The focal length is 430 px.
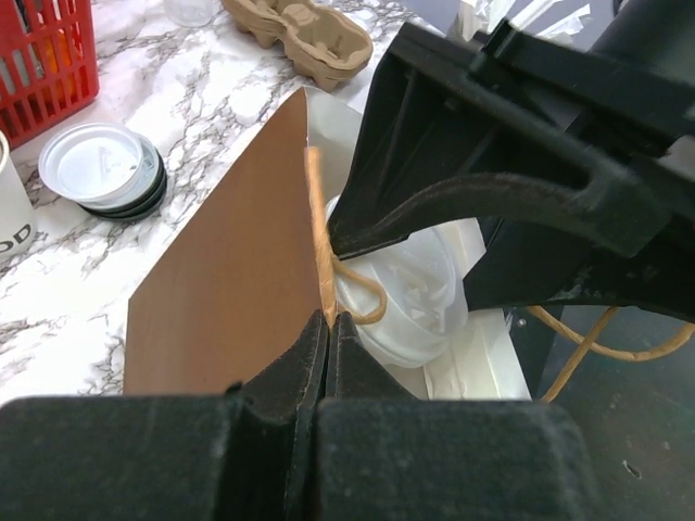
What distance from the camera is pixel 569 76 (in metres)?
0.112

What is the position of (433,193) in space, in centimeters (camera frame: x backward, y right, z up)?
(-11.0, 2.2, 1.9)

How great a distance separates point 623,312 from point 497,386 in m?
0.471

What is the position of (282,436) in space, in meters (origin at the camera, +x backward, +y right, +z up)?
(-0.045, -0.007, -0.018)

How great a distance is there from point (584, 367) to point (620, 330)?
0.091 m

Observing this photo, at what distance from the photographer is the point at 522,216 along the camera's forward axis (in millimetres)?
89

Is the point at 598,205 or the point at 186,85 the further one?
the point at 186,85

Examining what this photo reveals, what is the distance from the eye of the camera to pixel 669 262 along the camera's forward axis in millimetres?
150

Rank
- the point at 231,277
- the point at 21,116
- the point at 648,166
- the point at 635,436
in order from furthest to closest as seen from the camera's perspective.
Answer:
the point at 635,436
the point at 21,116
the point at 231,277
the point at 648,166

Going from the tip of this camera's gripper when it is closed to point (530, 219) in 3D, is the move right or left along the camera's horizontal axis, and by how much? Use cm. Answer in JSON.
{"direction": "right", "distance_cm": 4.4}

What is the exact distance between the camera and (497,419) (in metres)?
0.033

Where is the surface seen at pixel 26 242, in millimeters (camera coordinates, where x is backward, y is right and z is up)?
(-391, -301, 21)

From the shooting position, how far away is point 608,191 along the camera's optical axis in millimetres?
69

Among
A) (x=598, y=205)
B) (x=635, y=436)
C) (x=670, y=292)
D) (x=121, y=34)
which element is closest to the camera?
(x=598, y=205)

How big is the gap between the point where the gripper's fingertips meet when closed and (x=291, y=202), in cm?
6.0

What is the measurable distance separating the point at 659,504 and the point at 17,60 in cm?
78.0

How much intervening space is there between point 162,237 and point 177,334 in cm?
21.5

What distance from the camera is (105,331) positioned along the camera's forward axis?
38.7cm

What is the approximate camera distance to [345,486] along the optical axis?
0.030m

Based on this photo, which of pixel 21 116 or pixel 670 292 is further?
pixel 21 116

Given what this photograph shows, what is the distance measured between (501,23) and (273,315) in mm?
133

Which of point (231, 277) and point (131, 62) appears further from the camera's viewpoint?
point (131, 62)

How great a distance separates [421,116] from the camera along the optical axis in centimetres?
13.1

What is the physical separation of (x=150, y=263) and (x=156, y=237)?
3.0 cm

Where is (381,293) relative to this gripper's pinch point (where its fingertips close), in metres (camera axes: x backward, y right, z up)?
(-0.020, 0.019, 0.008)

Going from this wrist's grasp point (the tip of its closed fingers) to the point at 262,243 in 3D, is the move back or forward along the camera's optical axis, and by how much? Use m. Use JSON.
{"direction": "forward", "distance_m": 0.047}

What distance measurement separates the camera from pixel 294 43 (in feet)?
1.785
